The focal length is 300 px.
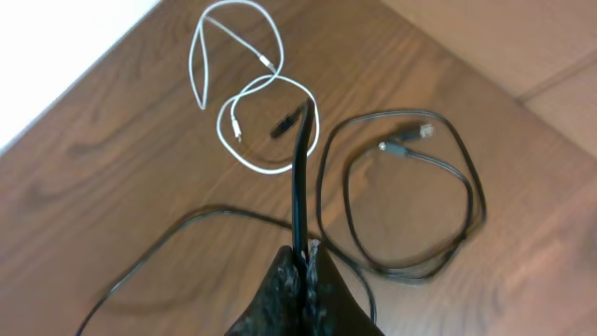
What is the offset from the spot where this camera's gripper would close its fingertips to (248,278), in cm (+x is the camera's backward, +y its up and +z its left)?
(-22.7, -8.4, 5.0)

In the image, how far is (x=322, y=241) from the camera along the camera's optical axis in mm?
323

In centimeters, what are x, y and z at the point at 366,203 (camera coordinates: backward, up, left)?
(-32.7, -3.9, -7.6)

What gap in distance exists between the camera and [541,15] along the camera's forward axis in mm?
254

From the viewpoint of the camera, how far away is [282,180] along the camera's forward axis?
33.9 centimetres

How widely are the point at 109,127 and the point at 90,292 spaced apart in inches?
7.53

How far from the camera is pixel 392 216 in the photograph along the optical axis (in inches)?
12.68

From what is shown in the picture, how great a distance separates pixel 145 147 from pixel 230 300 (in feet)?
0.660

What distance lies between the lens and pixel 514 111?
1.091 feet

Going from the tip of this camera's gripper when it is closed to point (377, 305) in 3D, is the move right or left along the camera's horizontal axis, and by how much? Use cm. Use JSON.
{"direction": "right", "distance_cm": 8.3}

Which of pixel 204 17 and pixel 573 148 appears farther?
pixel 204 17

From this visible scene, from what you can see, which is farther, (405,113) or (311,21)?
(311,21)

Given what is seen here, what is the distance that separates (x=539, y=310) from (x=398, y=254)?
0.142 metres

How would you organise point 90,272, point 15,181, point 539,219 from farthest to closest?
1. point 15,181
2. point 90,272
3. point 539,219

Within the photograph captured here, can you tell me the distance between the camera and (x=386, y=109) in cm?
34.5

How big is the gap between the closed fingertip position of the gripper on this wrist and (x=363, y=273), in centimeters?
24.2

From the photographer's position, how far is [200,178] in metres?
0.347

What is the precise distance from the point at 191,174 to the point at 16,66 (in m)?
0.212

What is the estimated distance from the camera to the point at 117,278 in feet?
1.091

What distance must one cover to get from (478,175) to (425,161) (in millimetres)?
56

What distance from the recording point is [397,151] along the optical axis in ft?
1.094

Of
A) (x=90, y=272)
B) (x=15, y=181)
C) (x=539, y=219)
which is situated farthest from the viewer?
(x=15, y=181)

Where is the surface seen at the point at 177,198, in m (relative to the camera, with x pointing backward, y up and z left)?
(-0.344, -0.036, 0.134)

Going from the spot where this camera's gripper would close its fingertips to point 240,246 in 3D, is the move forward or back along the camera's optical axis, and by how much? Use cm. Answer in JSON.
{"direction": "forward", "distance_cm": 23.4}

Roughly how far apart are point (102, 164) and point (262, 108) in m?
0.204

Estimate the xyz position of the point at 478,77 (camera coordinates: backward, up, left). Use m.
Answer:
(-0.343, 0.101, -0.208)

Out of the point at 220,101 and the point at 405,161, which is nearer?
the point at 405,161
